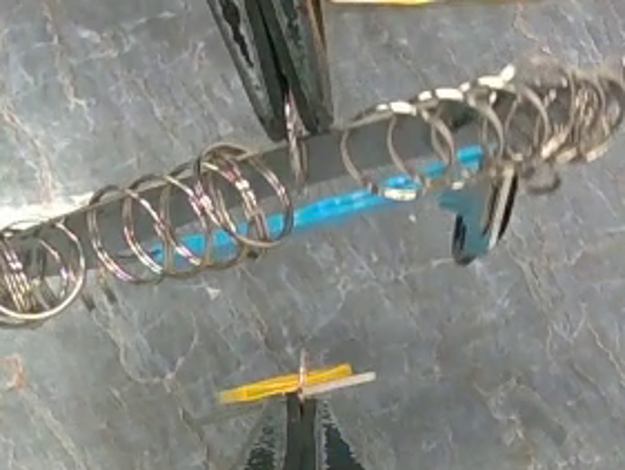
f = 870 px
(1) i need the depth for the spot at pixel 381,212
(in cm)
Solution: 39.5 centimeters
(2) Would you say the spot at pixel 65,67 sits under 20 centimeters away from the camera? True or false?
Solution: false
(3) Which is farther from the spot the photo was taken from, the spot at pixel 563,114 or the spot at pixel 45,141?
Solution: the spot at pixel 45,141
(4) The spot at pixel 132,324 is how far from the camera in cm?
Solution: 36.5 centimeters
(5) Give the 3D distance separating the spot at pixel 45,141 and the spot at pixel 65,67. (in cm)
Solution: 3.5 centimeters
